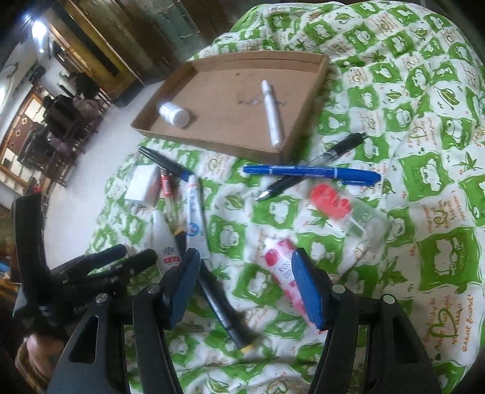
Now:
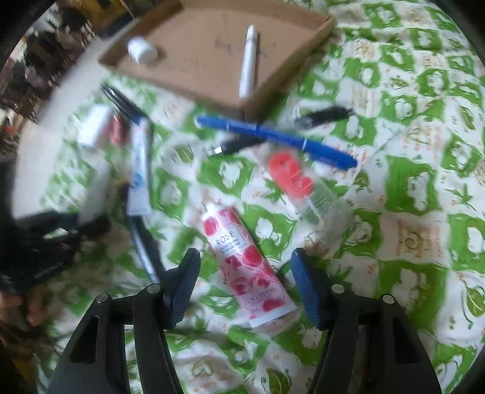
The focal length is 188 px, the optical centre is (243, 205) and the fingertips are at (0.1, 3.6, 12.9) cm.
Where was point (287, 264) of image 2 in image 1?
[343, 276]
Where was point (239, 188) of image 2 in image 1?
[290, 222]
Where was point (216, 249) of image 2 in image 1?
[280, 276]
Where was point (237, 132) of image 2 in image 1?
[279, 175]
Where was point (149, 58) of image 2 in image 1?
[184, 120]
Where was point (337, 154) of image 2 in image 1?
[363, 173]
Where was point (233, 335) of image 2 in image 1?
[303, 353]
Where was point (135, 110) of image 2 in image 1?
[179, 167]
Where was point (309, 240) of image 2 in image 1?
[358, 250]
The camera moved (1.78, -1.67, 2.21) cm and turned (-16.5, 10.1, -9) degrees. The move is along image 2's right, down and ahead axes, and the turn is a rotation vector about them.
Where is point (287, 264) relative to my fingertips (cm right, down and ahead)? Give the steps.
Same point in image 1: (343, 276)
Lens distortion: too large to triangulate
Estimated depth ≈ 13.4 cm
Right of the camera ≈ 3.3 cm
Down from the camera ≈ 4.5 cm
From the fingertips = (right, down, depth) - fingertips = (3.3, 4.5, 13.4) - (0.1, 3.6, 12.9) = (3.2, 0.9, 0.5) cm
Would the fingertips close on that exact spot? maybe
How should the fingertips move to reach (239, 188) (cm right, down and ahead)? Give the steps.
Same point in image 1: (290, 222)
Lens distortion: too large to triangulate
Estimated depth ≈ 15.3 cm
Right of the camera = (x - centre x) * depth / focal length = (239 - 243) * 15.3 / 188 = -0.3 cm
Down from the camera = (y - centre y) * depth / focal length = (188 - 205) * 15.3 / 188 = -1.4 cm
From the fingertips = (right, down, depth) - fingertips = (-0.3, -1.4, 15.3) - (0.1, 3.6, 12.9) = (-0.4, -5.0, 2.4) cm
Would the fingertips close on that exact spot? no
